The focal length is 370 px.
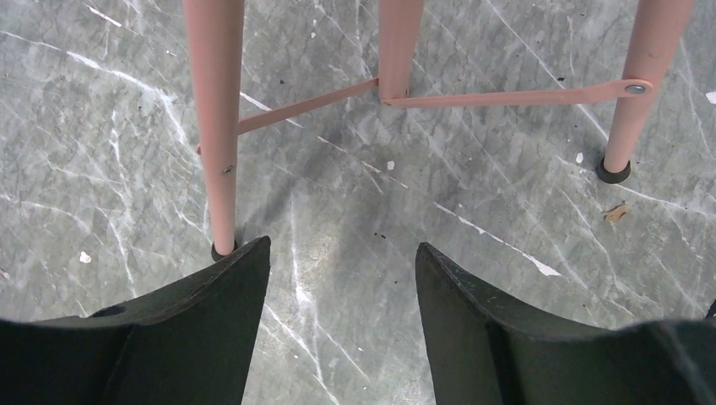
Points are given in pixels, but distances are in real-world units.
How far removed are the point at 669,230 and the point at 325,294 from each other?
262 mm

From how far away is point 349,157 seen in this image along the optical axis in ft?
0.932

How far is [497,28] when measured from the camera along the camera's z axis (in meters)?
0.281

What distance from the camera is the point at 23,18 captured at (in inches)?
12.00

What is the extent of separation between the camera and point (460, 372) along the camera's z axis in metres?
0.086

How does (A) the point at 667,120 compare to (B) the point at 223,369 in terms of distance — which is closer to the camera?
(B) the point at 223,369

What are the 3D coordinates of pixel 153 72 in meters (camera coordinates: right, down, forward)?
(-0.167, -0.109, 0.296)

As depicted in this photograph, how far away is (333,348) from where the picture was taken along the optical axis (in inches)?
10.99

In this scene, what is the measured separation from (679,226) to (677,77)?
0.112 metres

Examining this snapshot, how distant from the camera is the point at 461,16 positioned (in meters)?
0.283

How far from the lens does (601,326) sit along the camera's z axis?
26.8cm

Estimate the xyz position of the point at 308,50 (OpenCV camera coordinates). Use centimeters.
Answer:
(-3.9, -12.3, 28.9)

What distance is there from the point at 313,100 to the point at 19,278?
0.923ft

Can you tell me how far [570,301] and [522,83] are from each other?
0.169 metres

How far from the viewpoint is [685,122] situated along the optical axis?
0.885 ft

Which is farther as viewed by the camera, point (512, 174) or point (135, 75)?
point (135, 75)

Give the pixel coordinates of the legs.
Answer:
[215,126]

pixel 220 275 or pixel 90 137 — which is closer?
pixel 220 275
